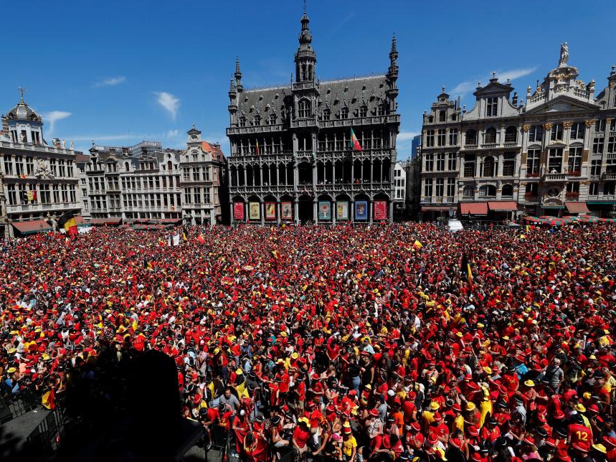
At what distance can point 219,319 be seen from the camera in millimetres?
12748

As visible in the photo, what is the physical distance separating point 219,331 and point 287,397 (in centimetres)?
432

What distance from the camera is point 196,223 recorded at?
52838mm

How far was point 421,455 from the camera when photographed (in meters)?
6.45

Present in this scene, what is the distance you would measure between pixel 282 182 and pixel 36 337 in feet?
134

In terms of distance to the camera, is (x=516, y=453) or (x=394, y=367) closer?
(x=516, y=453)

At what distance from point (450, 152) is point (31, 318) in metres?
45.7

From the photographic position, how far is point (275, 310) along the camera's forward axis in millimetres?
13232

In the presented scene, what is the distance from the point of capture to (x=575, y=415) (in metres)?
6.50

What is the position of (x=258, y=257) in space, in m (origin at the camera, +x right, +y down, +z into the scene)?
(-3.50, 1.91, 23.20)

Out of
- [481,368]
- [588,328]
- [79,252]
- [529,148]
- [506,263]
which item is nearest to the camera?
[481,368]

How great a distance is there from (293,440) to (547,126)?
156 ft

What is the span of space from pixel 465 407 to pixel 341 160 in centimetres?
4347

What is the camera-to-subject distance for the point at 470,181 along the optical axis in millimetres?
43613

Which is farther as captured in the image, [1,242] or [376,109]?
[376,109]

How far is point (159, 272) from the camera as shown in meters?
20.2

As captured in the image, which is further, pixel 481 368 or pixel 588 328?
pixel 588 328

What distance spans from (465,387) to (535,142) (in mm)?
43864

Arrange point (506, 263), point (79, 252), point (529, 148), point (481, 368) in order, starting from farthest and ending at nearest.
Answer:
point (529, 148)
point (79, 252)
point (506, 263)
point (481, 368)

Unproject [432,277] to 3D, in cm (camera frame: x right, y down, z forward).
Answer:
(654, 242, 1693)

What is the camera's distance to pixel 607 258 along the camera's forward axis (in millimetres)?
17876

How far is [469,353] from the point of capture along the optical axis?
932 cm

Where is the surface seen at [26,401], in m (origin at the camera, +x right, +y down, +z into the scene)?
(-8.45, 5.11, 9.91)
